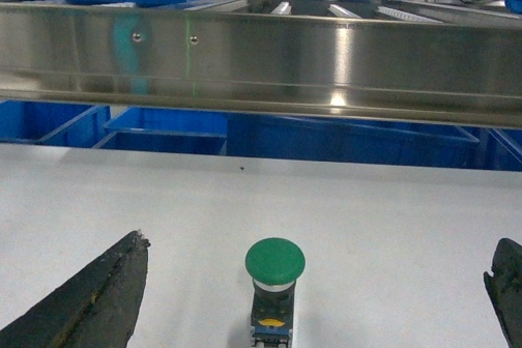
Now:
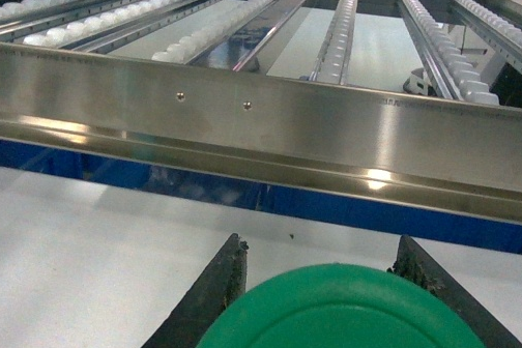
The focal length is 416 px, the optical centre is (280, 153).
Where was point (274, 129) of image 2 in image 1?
[218, 58]
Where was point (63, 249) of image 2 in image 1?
[32, 192]
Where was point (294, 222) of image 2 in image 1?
[245, 160]
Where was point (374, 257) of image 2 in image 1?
[314, 176]
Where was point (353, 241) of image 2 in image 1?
[296, 168]
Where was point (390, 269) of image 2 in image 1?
on the gripper
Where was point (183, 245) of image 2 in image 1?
[145, 181]
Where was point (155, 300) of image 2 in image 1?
[123, 218]
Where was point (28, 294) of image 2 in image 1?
[1, 224]
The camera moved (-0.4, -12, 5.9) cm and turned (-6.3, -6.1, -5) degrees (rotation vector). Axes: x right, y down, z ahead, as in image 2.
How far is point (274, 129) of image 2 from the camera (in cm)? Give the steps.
Match in image 1: (218, 58)
Lens distortion: small
Corrected for the turn = (218, 58) rotated by (6.3, 6.1, 5) degrees = (272, 6)
Parallax in y = 6 - 129 = -123 px
Pixels from centre = 6 - 153 = -147 px
Depth = (focal length × move down - pixels from centre × move ahead) / parallax = (416 × (-12) - (-147) × 5.9) / (-123) = (-4992 - (-867.3)) / (-123) = -4124.7 / (-123) = 33.5 cm
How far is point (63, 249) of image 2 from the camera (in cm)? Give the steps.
Match in image 1: (32, 192)
Lens distortion: small
Corrected for the turn = (32, 192) rotated by (6.3, 6.1, 5) degrees = (89, 127)
Parallax in y = 127 - 249 = -122 px
Pixels from centre = 127 - 153 = -26 px
Depth = (focal length × move down - pixels from centre × move ahead) / parallax = (416 × (-12) - (-26) × 5.9) / (-122) = (-4992 - (-153.4)) / (-122) = -4838.6 / (-122) = 39.7 cm
